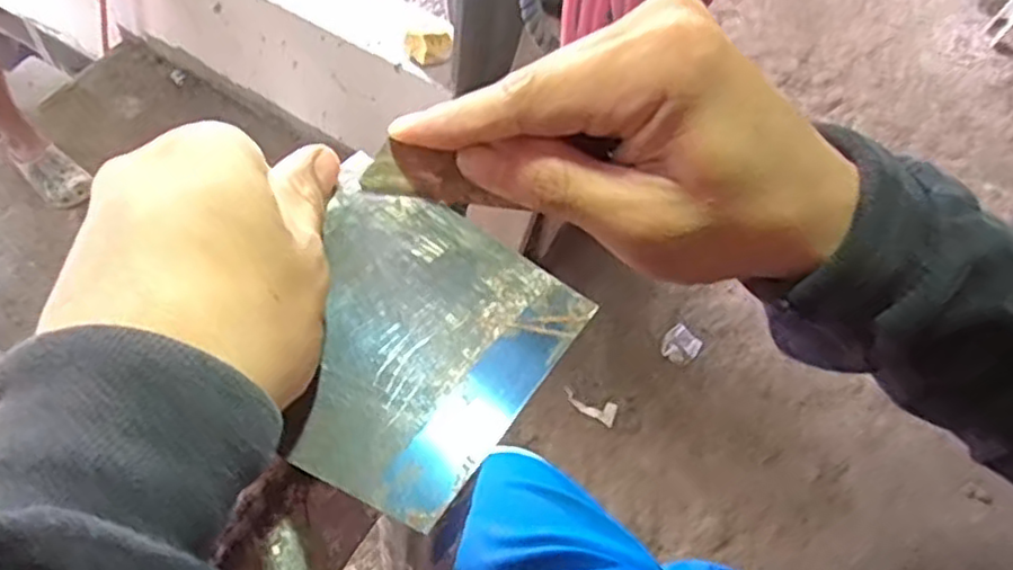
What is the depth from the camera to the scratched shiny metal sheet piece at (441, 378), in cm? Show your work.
Edges: (483, 229), (317, 481)
True size parallel to the image plane ≈ 8.5 cm
Size in pixels = √((483 − 317)² + (481 − 229)²) = 302 px
Focal length ≈ 750 px
Depth = focal length × true size / size in pixels = 750 × 8.5 / 302 = 21.1 cm
